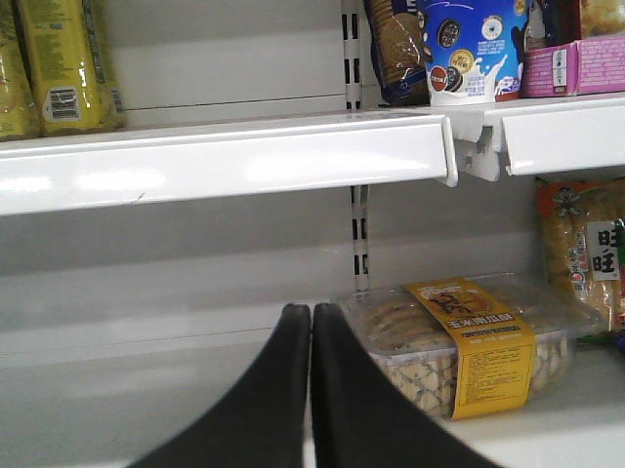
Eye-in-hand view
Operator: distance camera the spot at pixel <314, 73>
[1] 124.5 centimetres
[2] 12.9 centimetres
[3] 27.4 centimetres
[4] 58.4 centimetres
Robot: 4
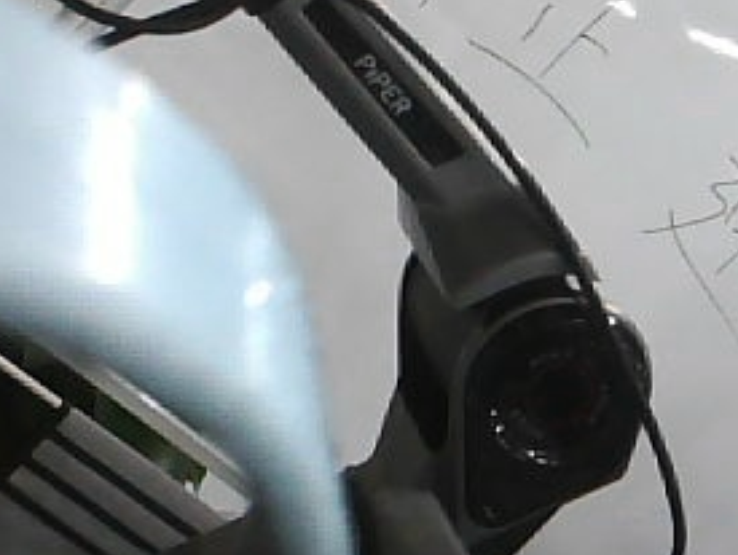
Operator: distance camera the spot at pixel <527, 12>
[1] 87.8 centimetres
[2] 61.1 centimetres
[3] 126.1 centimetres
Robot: 3
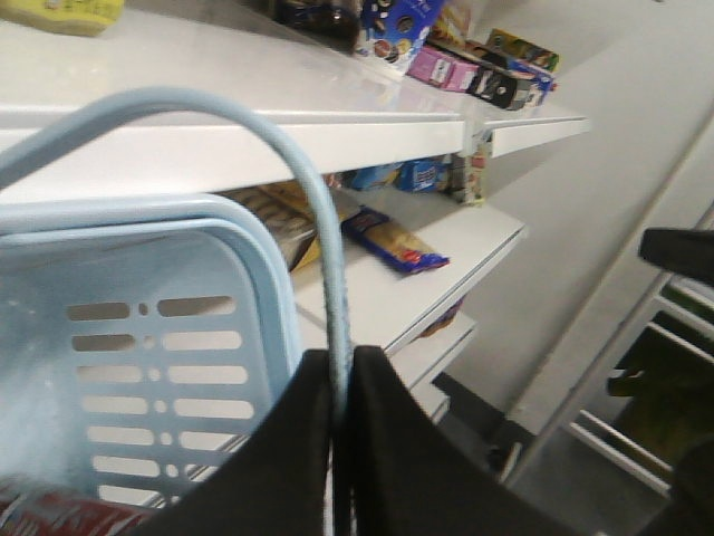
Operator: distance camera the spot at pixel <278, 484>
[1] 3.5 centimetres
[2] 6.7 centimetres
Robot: 2
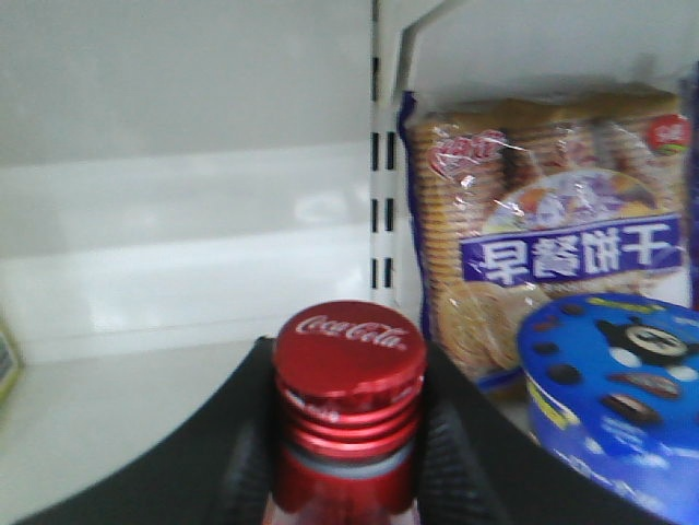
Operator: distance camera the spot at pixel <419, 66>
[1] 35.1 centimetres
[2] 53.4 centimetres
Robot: 1
